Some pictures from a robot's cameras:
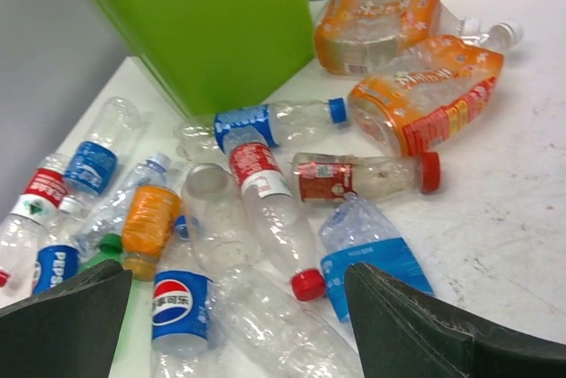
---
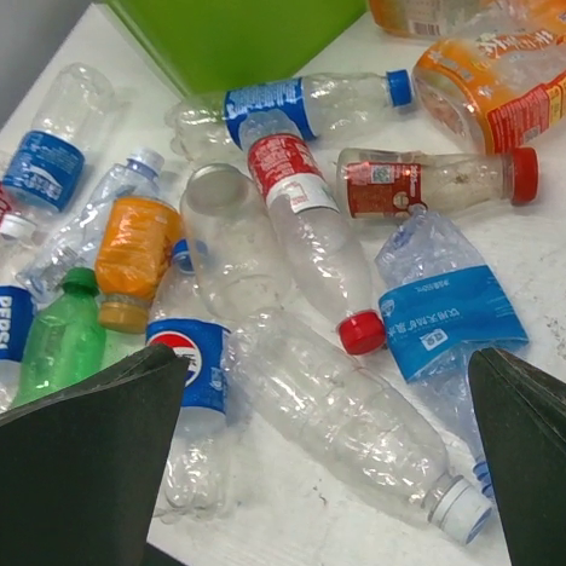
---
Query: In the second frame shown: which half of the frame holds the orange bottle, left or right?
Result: left
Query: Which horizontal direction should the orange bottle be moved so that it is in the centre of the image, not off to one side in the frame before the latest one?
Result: right
